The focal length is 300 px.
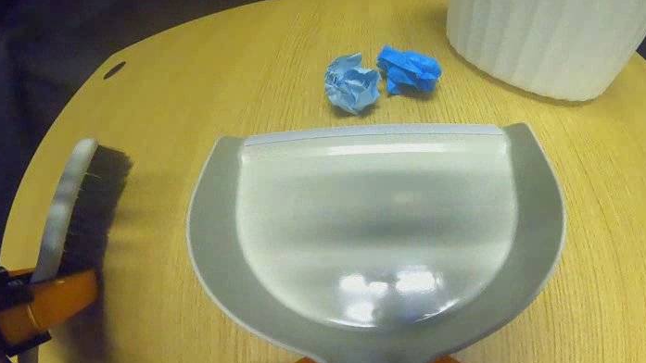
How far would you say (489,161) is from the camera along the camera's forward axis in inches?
6.30

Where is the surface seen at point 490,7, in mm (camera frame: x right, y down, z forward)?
(114, -158, 162)

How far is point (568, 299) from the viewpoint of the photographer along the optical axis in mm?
115

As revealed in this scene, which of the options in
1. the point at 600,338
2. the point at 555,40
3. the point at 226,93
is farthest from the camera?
the point at 226,93

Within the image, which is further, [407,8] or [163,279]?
[407,8]

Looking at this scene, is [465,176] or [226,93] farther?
[226,93]

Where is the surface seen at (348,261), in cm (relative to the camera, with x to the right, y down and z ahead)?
(1.3, 4.9, 15.5)

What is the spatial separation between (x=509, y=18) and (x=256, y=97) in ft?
0.71

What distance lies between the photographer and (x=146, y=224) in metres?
0.20

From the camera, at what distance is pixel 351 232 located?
163mm

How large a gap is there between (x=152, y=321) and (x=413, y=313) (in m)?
0.17

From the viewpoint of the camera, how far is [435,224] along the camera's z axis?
15.3 cm

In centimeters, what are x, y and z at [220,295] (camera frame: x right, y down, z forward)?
(-5.2, 6.0, 12.8)

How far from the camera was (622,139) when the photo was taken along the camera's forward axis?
0.536 ft

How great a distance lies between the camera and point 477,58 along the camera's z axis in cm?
21.5

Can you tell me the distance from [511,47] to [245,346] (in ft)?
0.98

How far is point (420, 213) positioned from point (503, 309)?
76 mm

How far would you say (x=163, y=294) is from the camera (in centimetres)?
16.7

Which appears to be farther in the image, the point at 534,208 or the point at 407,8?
the point at 407,8

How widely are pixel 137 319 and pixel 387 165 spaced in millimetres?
211

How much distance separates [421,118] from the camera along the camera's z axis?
207mm

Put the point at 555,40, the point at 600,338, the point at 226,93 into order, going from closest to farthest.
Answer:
the point at 600,338 → the point at 555,40 → the point at 226,93

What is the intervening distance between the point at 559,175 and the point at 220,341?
256mm
